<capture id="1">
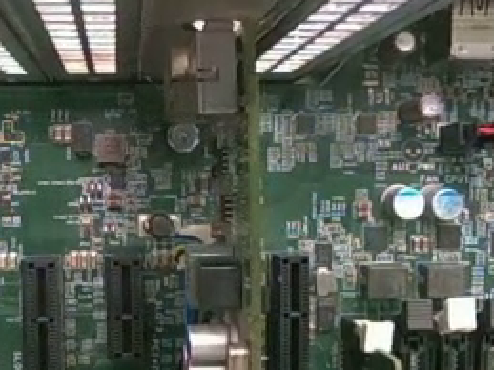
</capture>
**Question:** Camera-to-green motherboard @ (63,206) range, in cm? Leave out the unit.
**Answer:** 18.4

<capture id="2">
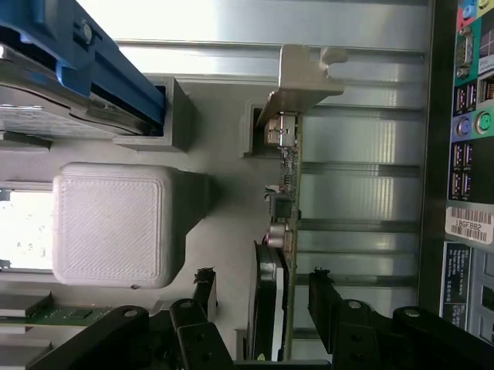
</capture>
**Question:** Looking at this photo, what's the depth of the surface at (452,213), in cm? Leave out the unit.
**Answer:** 19.1

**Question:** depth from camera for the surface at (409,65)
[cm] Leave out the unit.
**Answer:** 20.8

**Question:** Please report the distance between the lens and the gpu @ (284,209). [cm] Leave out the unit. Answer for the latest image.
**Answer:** 13.6

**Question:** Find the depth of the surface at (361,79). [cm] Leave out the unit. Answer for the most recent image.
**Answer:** 20.9

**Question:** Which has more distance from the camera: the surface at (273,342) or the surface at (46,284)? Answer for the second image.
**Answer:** surface at (46,284)

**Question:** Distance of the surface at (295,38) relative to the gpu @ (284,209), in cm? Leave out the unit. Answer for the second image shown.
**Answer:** 13.5

